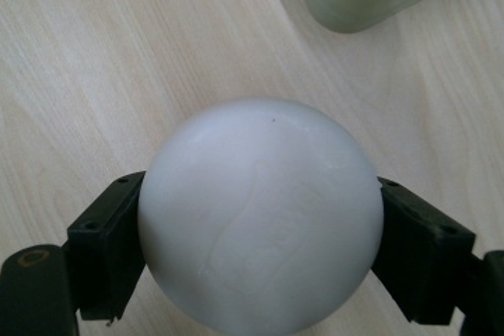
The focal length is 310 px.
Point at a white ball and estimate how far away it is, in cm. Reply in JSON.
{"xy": [261, 207], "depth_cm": 7.0}
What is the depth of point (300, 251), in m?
0.071
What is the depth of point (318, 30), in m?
0.148
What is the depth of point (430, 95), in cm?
14.9
